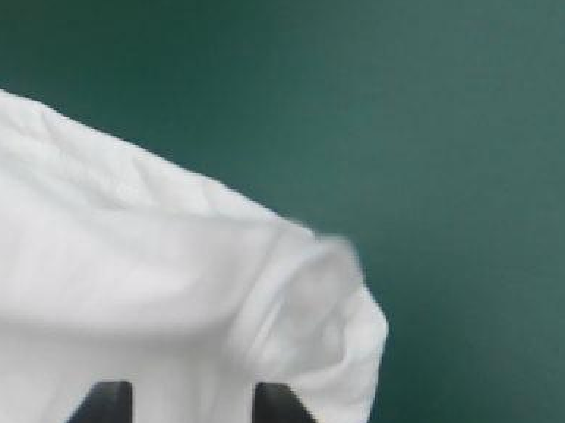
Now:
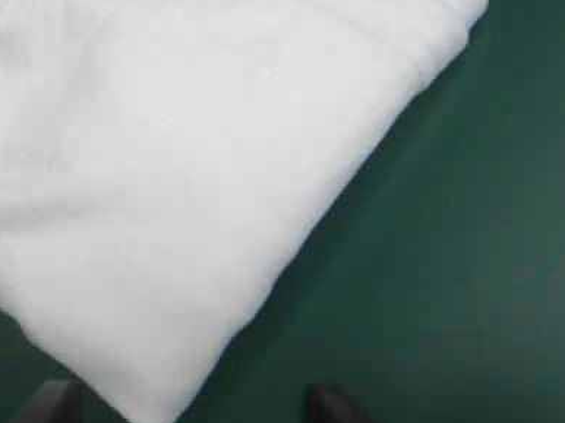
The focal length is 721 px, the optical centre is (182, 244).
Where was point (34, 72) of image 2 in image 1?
out of view
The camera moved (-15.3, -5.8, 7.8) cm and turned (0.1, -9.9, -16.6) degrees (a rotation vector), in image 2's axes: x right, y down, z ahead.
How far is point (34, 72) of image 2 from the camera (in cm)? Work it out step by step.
In image 1: out of view, so can't triangulate
Depth by eye: about 26.5 cm
